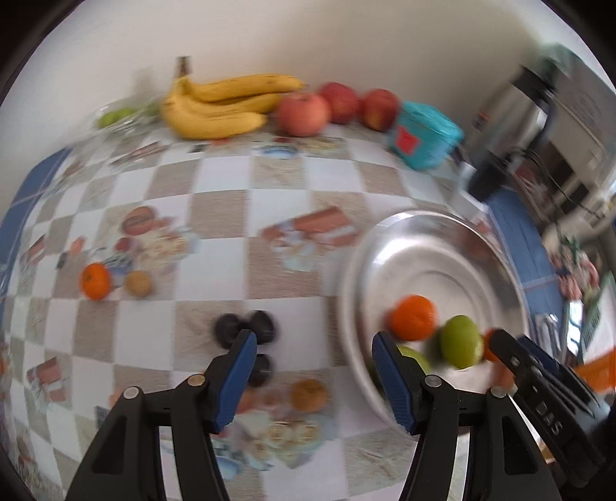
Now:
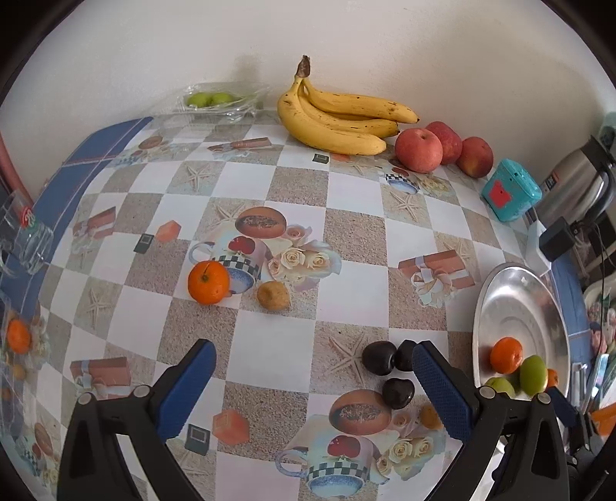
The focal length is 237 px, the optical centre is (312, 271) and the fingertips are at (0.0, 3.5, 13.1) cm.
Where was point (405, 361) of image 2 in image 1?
[260, 333]
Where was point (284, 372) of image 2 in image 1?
[150, 352]
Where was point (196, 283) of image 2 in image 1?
[84, 283]
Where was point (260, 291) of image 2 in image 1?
[129, 281]
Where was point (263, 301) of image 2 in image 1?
[132, 290]
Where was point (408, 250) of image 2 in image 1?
[273, 216]
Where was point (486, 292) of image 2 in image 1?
[374, 246]
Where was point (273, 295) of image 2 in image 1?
[132, 282]
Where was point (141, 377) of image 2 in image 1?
[66, 370]
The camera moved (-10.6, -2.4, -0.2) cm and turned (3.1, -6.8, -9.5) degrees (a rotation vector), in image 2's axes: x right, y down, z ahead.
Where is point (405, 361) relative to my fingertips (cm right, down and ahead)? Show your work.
Same point in image 1: (260, 333)
Lens distortion: too large to triangulate
Depth by eye ≈ 16.8 cm
Right of the camera ≈ 7.4 cm
Down from the camera ≈ 7.1 cm
Offset = (right, down, depth) − fingertips = (7.4, 7.1, 16.8) − (0.0, 3.5, 13.1) = (7.4, 3.6, 3.7) cm
If I closed now, would that point be between the fingertips? no
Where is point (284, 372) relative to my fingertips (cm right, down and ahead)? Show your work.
Same point in image 1: (150, 352)
Lens distortion: too large to triangulate
Depth by eye ≈ 17.4 cm
Right of the camera ≈ -2.2 cm
Down from the camera ≈ 7.9 cm
Offset = (right, down, depth) − fingertips = (-2.2, 7.9, 17.4) − (0.0, 3.5, 13.1) = (-2.2, 4.4, 4.3) cm
If I closed now, would that point be between the fingertips? no
